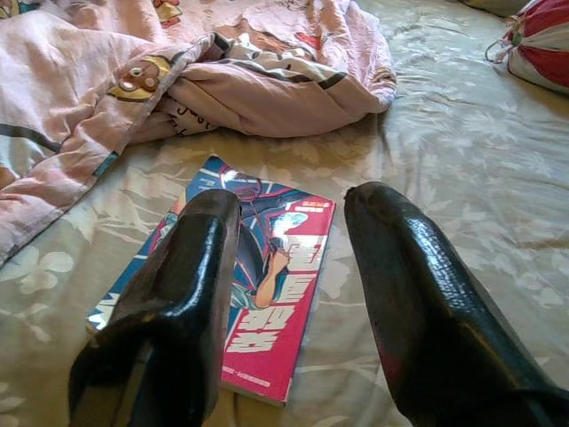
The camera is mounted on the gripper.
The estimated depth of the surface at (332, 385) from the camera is 0.260 m.
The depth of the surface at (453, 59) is 0.811 m.
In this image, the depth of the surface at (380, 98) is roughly 0.479 m.
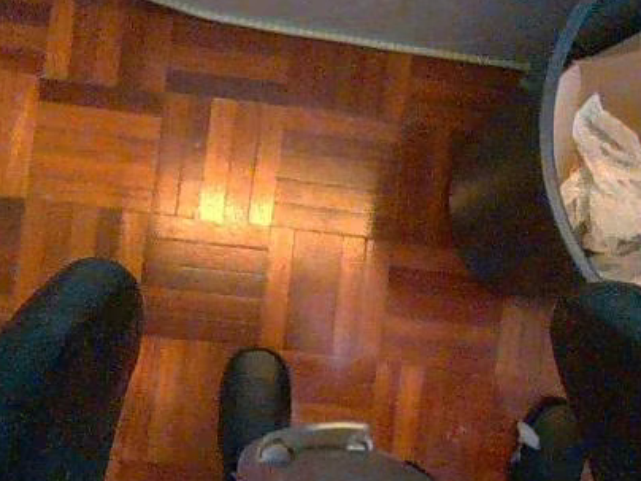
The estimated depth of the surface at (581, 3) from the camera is 0.411 m.
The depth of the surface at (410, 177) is 0.663 m.
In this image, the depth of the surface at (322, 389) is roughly 0.641 m.
